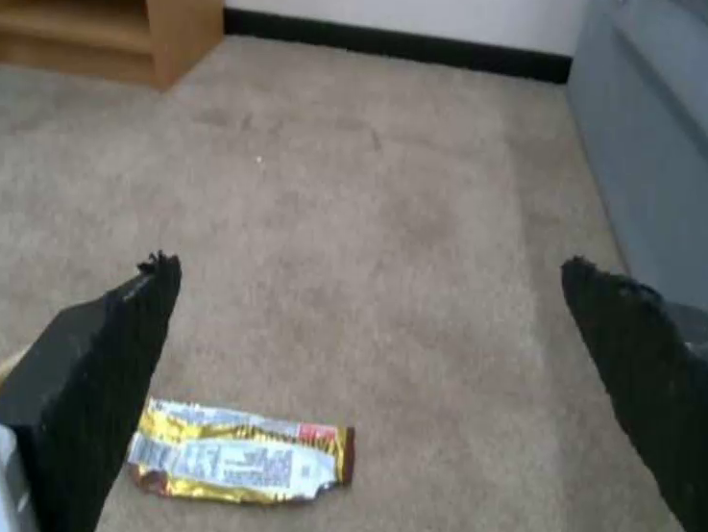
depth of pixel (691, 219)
48.8cm
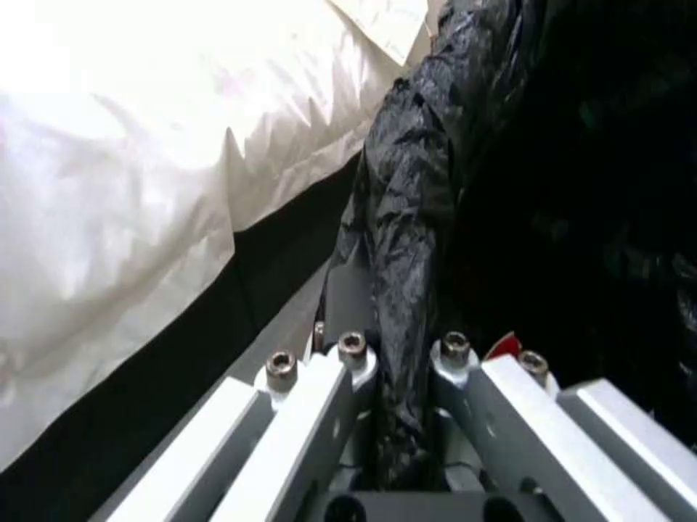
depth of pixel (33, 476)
30.2cm
